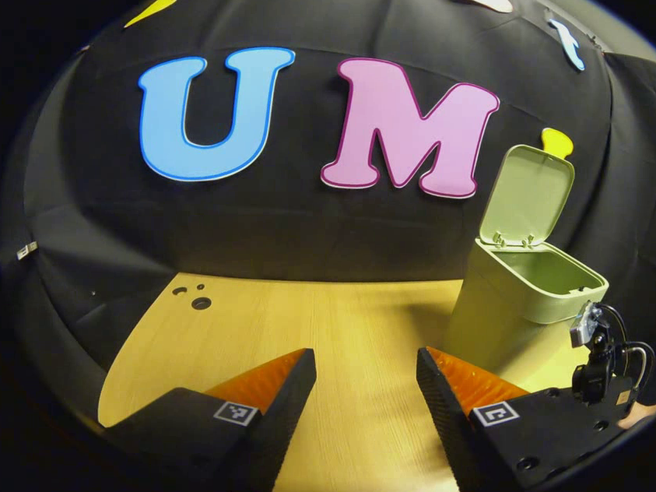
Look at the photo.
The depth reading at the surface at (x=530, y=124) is 15.6in.
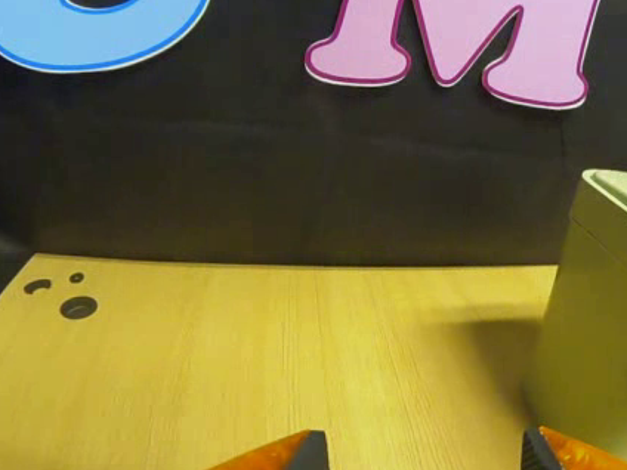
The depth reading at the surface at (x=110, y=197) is 23.2in.
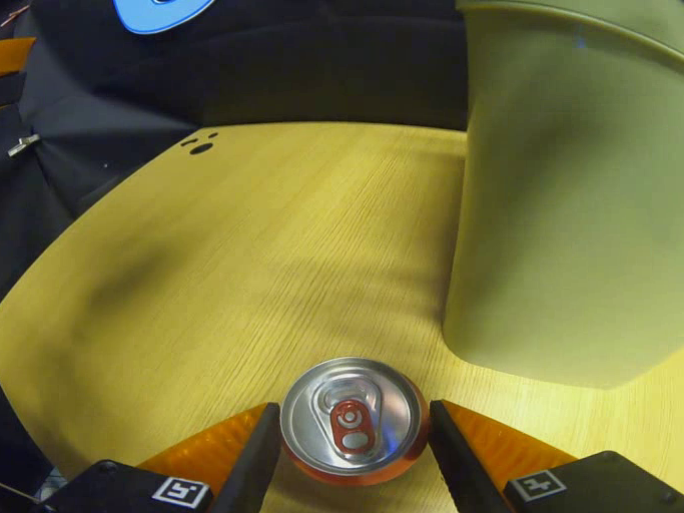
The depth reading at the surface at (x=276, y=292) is 11.3in.
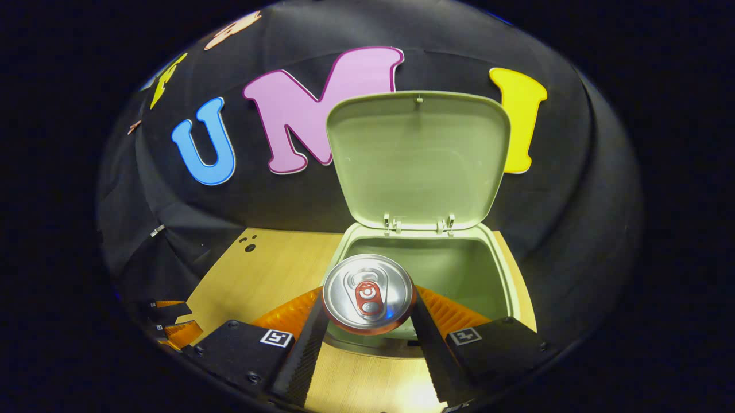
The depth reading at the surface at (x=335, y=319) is 4.0in.
